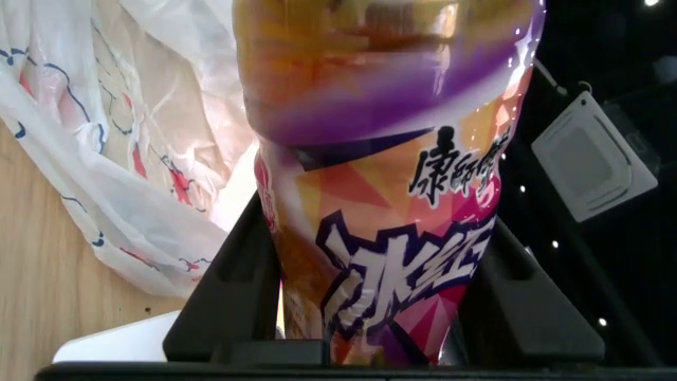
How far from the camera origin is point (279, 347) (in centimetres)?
6.2

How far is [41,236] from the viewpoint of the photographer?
13.9 centimetres

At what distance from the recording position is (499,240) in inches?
3.60

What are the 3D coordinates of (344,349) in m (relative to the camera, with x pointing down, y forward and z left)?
(0.041, 0.088, -0.002)

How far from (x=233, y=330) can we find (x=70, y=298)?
11.9 cm

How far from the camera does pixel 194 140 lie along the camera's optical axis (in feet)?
1.262

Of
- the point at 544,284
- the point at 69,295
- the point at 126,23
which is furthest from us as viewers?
the point at 126,23

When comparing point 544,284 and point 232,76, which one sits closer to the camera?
point 544,284

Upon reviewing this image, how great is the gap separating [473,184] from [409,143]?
0.018 metres

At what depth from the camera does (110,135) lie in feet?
0.755

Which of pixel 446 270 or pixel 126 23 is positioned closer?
pixel 446 270

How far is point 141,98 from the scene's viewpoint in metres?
0.304

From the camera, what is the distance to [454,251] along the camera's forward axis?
0.247ft

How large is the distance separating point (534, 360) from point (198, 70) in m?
0.409

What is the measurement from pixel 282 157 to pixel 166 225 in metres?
0.161

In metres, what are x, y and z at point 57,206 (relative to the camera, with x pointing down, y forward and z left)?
(0.008, 0.154, 0.126)

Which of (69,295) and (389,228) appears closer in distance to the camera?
(389,228)

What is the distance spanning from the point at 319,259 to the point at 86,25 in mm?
259

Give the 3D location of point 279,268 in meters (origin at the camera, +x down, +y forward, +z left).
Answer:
(0.021, 0.093, 0.016)

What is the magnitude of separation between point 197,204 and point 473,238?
329 mm

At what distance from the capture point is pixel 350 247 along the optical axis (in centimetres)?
7.2

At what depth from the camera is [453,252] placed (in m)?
0.075

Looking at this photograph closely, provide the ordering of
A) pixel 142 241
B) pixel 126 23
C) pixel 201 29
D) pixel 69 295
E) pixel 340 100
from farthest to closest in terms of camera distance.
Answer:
pixel 201 29 > pixel 126 23 > pixel 142 241 > pixel 69 295 > pixel 340 100
